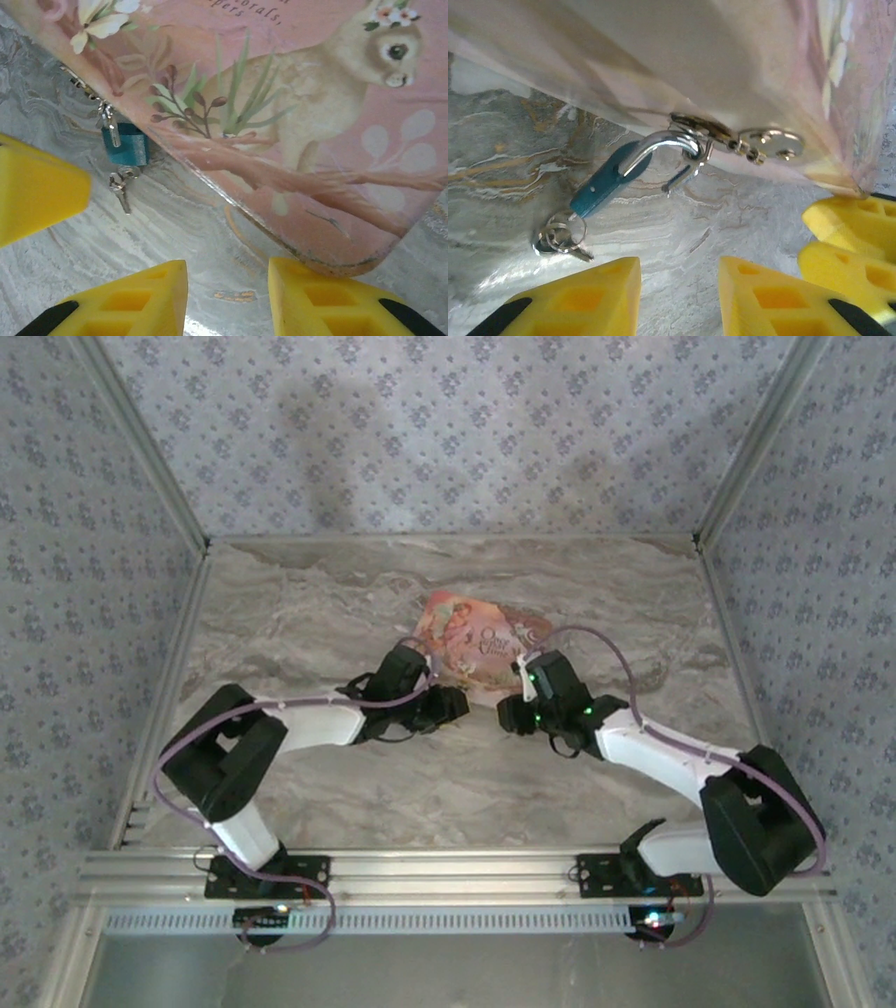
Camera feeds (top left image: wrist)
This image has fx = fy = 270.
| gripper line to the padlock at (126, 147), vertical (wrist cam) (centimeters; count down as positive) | -1.2 |
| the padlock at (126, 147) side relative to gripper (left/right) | left |
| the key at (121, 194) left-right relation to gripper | left |
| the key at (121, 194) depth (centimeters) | 18.3 |
